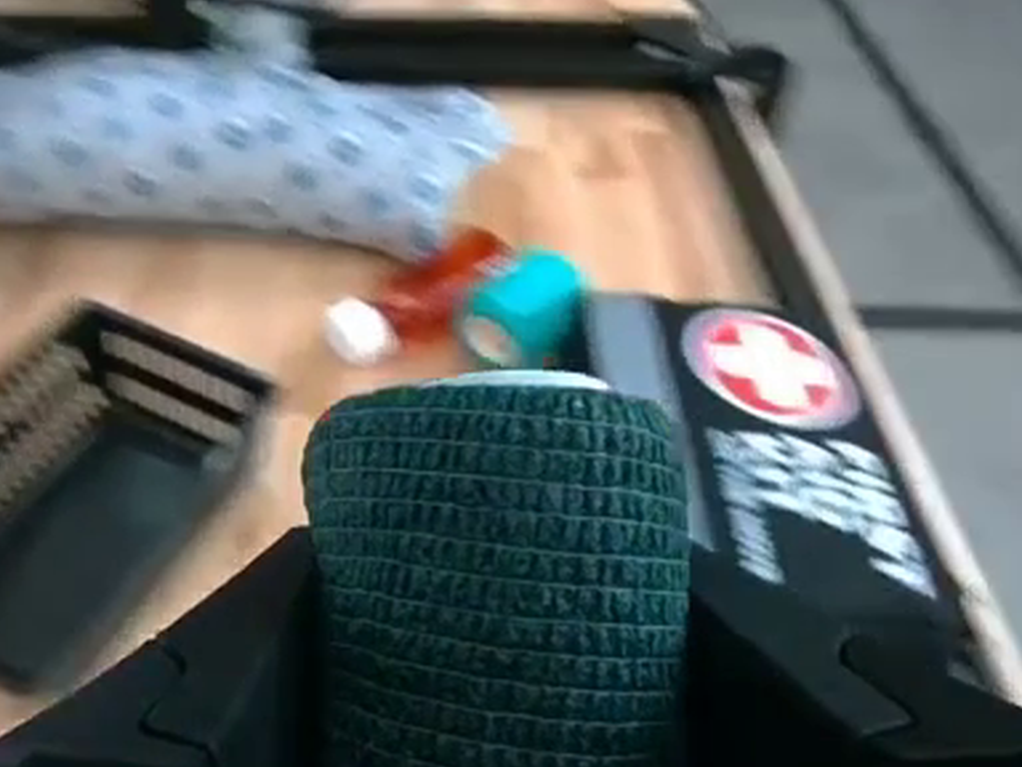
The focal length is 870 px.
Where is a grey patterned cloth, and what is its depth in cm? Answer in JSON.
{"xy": [105, 134], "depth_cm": 45.6}
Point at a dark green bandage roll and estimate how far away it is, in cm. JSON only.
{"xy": [496, 494], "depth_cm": 7.9}
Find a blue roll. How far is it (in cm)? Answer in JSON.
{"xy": [525, 307], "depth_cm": 40.9}
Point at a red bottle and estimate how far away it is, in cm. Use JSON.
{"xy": [405, 315], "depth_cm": 44.2}
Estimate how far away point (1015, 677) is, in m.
0.34
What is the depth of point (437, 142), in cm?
47.0
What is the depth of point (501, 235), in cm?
51.7
